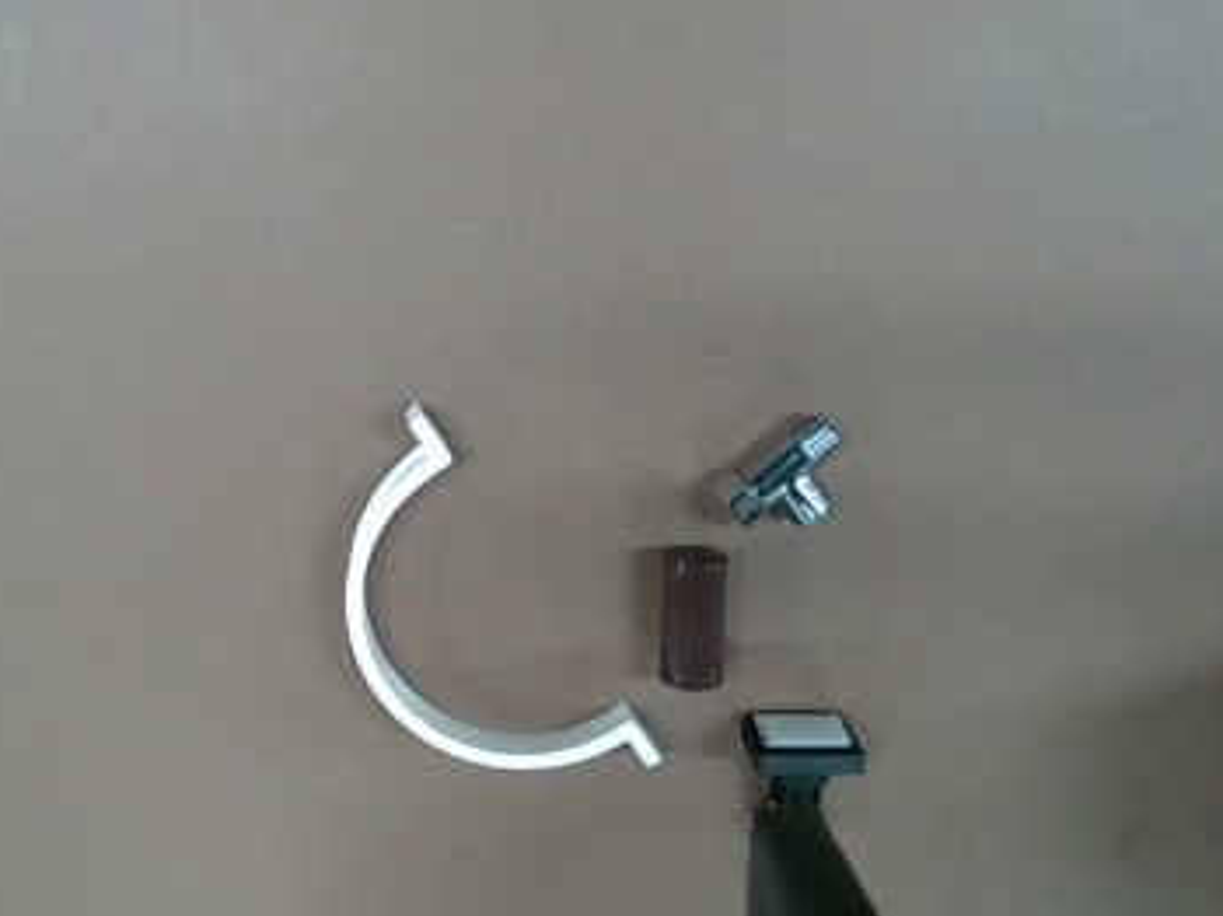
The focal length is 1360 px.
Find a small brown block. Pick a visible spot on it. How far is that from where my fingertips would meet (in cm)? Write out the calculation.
Where the fingertips would meet: at (348, 883), depth: about 16.4 cm
Small brown block: at (697, 610), depth: about 61.1 cm
Forward = object depth - fingertip depth = 61.1 - 16.4 = 44.7 cm
Right of the fingertips: about 12.9 cm
Down from the fingertips: about 4.5 cm
Total distance = sqrt(forward^2 + right^2 + down^2) = sqrt(44.7^2 + 12.9^2 + 4.5^2) = 46.7 cm
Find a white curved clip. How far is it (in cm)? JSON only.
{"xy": [400, 693], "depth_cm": 62.1}
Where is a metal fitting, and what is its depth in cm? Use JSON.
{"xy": [794, 470], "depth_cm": 60.6}
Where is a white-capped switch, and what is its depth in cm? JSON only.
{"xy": [808, 742], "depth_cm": 61.9}
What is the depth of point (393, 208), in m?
0.604
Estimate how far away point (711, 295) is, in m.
0.612
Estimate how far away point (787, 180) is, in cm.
60.4
